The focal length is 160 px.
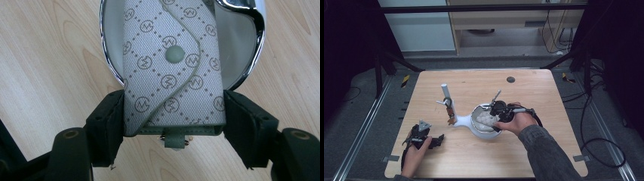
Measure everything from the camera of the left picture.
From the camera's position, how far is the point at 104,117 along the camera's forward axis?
0.07 metres

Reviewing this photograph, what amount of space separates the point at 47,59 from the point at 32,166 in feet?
0.59

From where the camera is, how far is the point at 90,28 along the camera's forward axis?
20.7 centimetres

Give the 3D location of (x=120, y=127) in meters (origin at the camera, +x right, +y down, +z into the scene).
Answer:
(-0.020, 0.019, 0.083)

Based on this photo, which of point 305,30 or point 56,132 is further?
point 305,30

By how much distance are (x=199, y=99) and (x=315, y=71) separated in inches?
9.78

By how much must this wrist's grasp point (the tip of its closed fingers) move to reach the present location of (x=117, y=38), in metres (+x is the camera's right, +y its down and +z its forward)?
(-0.047, -0.053, 0.034)

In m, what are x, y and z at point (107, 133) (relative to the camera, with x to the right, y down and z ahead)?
(-0.021, 0.018, 0.067)

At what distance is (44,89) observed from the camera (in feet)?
0.66

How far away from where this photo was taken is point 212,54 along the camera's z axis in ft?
0.29

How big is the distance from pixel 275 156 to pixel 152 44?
7.6cm

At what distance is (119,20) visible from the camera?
0.474 ft

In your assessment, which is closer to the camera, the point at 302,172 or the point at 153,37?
the point at 302,172

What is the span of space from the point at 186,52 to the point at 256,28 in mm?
60

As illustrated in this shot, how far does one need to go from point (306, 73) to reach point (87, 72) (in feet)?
0.97

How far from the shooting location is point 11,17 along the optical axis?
0.655 feet

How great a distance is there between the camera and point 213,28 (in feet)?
0.30

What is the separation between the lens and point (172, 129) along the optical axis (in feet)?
0.29

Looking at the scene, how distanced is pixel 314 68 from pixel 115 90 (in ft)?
0.91

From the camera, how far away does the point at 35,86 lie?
200 mm

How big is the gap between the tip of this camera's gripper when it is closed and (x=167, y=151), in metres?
0.12

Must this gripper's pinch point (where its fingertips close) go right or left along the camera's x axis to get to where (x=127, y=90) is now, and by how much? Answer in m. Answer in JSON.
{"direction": "left", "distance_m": 0.026}

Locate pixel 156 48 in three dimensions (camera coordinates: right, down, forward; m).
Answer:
(-0.002, -0.022, 0.088)

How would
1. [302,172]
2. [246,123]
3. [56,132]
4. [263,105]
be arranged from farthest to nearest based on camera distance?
[263,105] → [56,132] → [246,123] → [302,172]

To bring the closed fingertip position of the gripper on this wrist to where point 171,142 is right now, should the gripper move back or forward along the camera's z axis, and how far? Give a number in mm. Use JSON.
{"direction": "back", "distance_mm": 26}

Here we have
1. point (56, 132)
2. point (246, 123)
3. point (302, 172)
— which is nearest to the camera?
point (302, 172)

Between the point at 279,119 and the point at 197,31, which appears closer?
the point at 197,31
